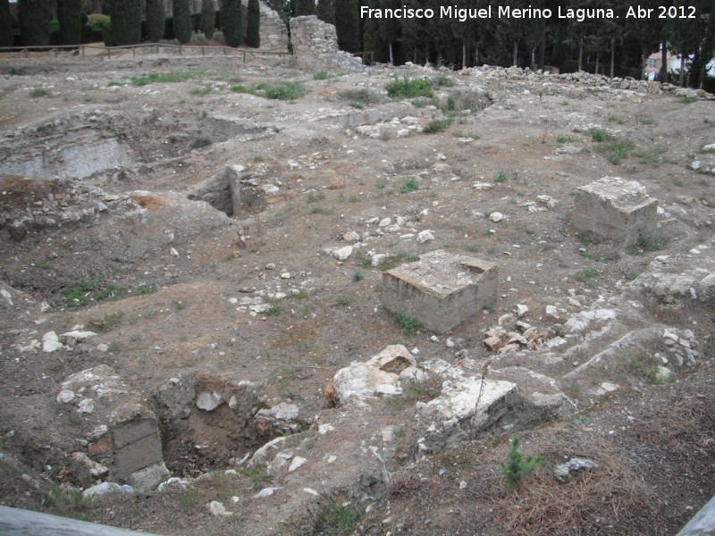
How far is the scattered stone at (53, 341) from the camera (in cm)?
596.5
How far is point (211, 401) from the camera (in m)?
5.61
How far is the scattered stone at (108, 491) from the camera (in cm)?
427.3
